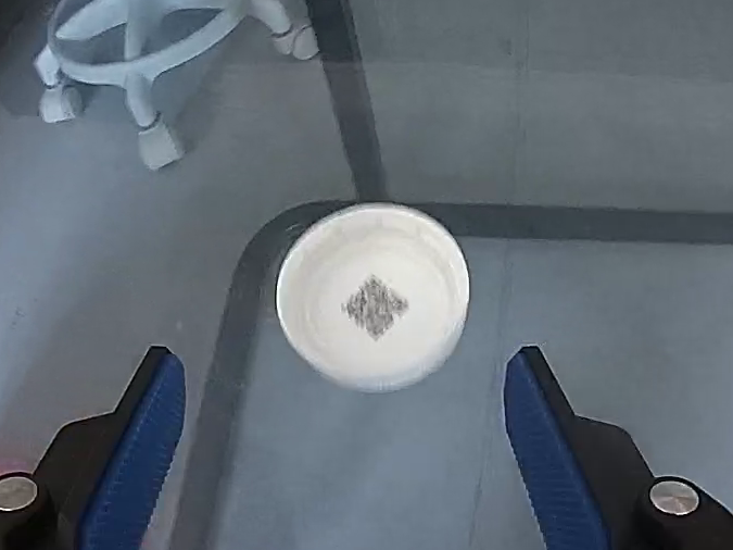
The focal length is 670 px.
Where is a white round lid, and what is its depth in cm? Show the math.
Pixel: (373, 290)
Opposite edges: (279, 279), (464, 313)
Size in the image = √((464 − 279)² + (313 − 279)²) = 188 px
True size ≈ 4.0 cm
Depth = focal length × true size ÷ size in the image = 670 × 4.0 ÷ 188 = 14.3 cm
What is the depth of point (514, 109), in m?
0.197
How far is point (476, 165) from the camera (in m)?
0.187
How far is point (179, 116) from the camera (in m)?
0.220
